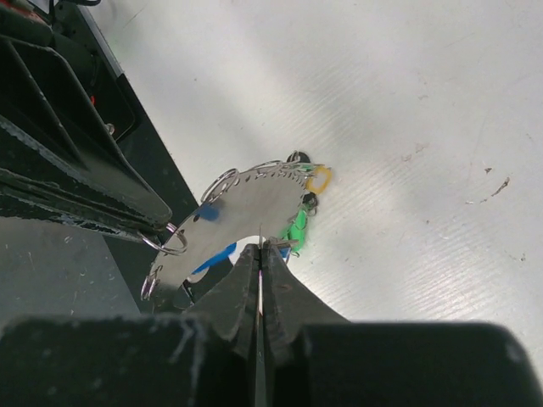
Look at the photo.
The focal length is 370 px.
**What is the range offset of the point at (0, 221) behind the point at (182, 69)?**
3.8in.

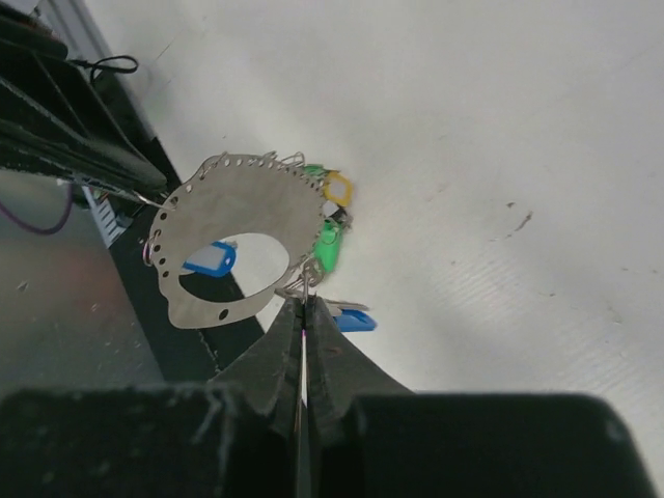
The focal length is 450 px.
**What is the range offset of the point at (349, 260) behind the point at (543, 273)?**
2.4in.

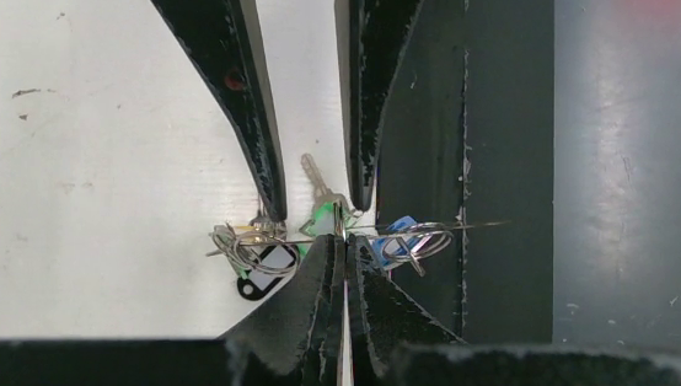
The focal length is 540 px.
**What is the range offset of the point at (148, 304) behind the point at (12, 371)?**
12.4in.

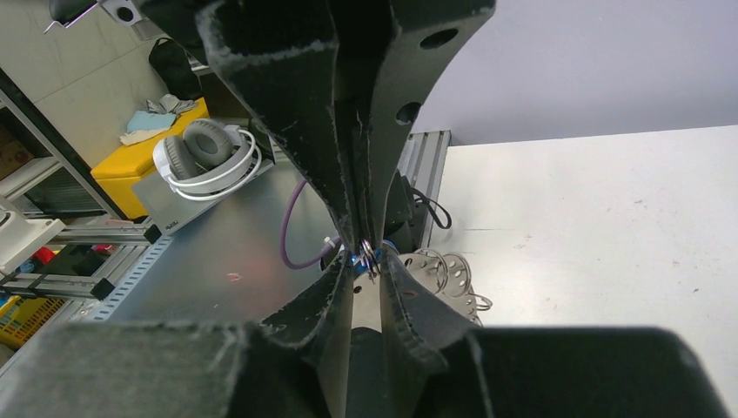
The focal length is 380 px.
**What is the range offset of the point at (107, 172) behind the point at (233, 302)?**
65.3in.

